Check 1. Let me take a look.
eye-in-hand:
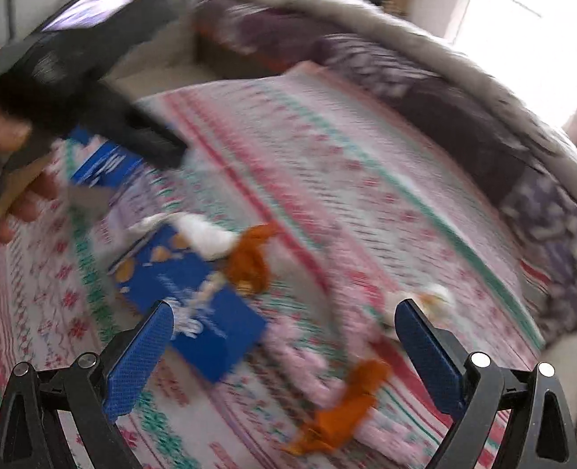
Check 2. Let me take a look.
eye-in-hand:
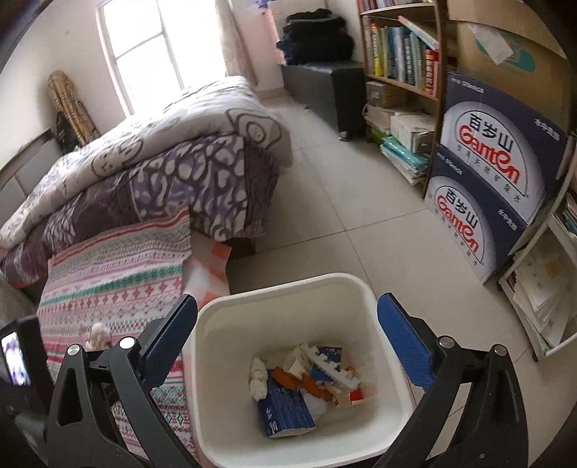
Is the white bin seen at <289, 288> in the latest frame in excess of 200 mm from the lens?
yes

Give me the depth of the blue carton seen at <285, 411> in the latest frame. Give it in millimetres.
about 289 mm

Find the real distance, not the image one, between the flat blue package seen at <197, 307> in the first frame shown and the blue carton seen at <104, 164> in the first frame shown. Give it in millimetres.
about 164 mm

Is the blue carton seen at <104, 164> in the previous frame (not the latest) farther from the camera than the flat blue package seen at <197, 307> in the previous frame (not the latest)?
yes

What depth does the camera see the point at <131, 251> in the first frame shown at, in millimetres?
about 183 mm

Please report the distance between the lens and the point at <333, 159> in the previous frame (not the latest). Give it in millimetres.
about 320 mm

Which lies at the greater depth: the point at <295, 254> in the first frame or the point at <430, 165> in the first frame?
the point at <430, 165> in the first frame

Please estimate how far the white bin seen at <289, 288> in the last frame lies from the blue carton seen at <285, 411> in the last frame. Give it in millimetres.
about 230 mm

